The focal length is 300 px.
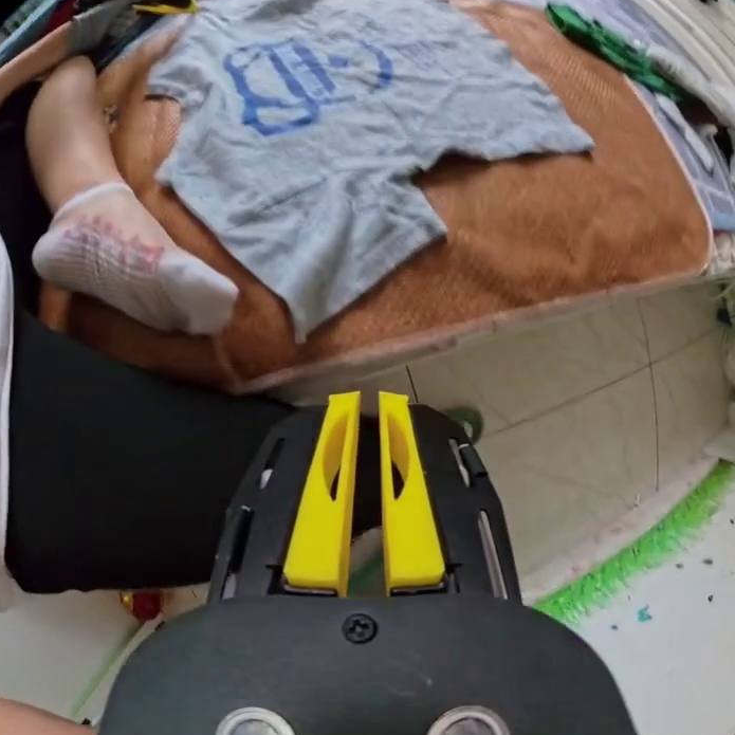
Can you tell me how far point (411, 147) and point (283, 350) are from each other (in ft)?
0.95

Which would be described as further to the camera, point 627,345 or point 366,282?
point 627,345

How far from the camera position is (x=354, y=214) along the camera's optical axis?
29.7 centimetres

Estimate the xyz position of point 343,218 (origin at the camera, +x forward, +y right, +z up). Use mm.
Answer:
(287, -26, 155)

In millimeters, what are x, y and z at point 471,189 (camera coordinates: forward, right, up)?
(322, 125, 225)

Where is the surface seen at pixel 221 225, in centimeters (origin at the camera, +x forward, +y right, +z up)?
(29.2, -16.4, 16.1)

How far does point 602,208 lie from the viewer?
338 mm

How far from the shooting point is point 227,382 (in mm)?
308

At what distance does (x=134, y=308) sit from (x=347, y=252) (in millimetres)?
234

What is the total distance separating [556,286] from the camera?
33.4 cm

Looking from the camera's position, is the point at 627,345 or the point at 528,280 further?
the point at 627,345

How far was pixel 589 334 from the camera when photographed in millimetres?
1004

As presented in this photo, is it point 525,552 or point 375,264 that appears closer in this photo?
point 375,264

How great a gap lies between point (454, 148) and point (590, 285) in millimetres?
262

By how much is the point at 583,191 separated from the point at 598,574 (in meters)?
1.46

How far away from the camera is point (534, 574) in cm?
99.5

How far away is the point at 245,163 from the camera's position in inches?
11.68

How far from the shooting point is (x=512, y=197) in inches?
12.79

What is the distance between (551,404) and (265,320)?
109.5cm

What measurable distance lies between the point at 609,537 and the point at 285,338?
64.69 inches

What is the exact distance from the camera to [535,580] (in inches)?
38.21
